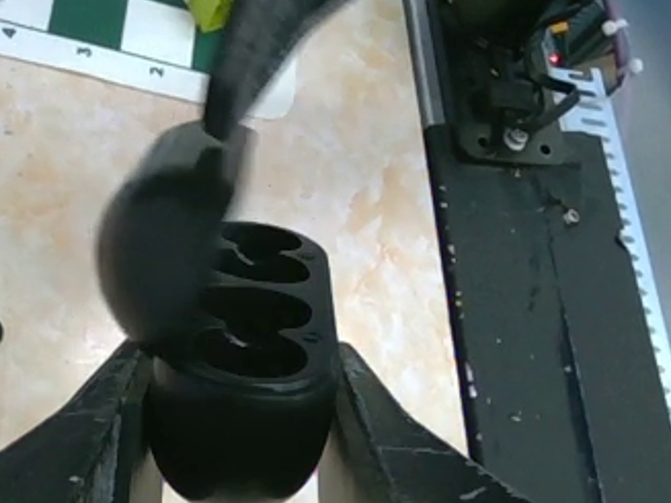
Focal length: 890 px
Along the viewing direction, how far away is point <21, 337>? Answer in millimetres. 364 mm
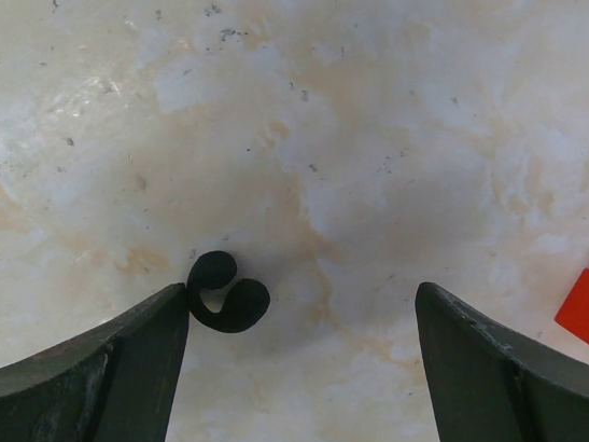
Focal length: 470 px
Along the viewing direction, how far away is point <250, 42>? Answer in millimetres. 135 mm
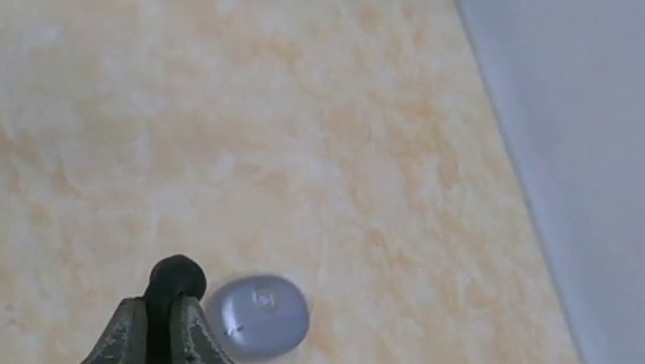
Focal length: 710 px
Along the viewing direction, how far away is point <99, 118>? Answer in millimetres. 409 mm
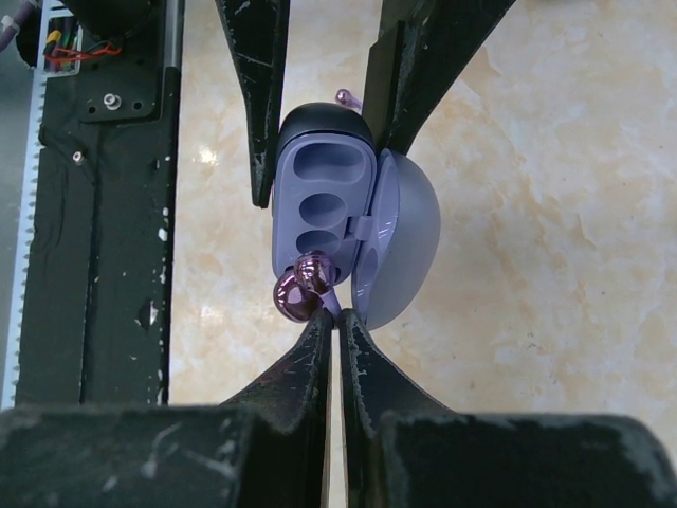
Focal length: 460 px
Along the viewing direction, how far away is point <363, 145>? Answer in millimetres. 116 mm
